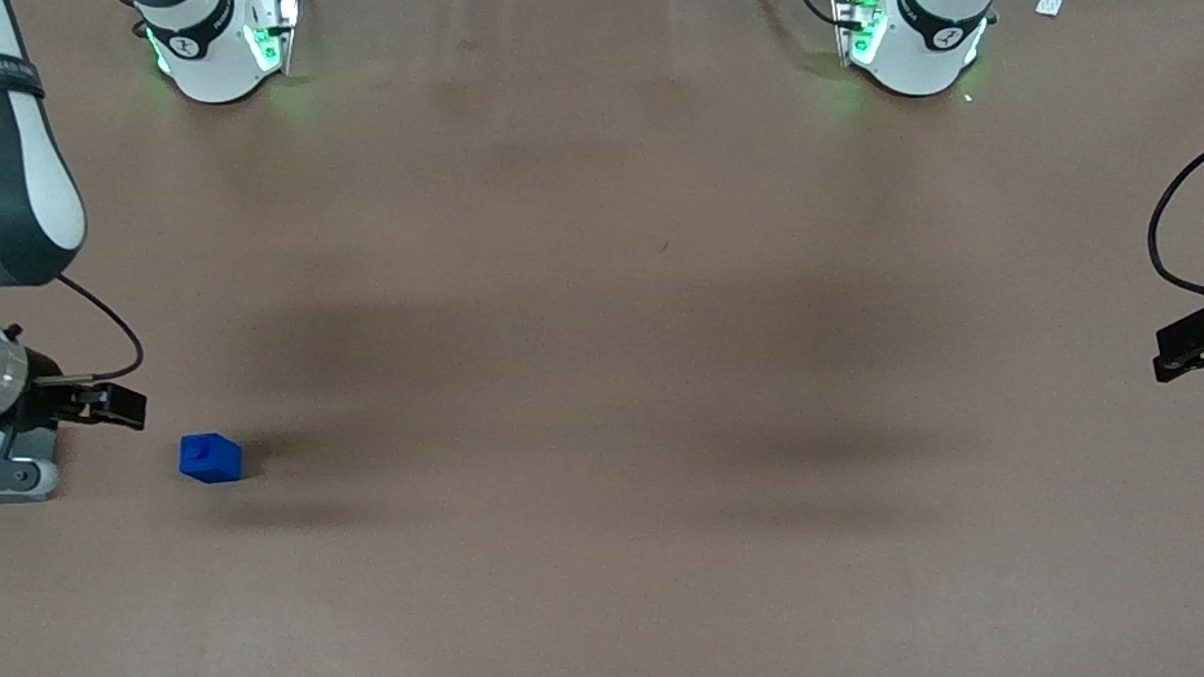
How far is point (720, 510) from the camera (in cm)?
106.4
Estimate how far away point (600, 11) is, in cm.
133.6
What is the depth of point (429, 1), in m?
1.359
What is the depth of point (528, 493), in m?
1.076
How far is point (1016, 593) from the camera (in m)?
1.022
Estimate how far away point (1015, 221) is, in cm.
120.3
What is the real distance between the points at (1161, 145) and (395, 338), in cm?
113.6
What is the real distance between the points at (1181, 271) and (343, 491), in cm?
117.0
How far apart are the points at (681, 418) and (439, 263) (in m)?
0.400
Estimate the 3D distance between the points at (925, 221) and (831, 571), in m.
0.515
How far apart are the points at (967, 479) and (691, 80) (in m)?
0.688
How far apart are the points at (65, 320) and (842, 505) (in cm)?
106.5
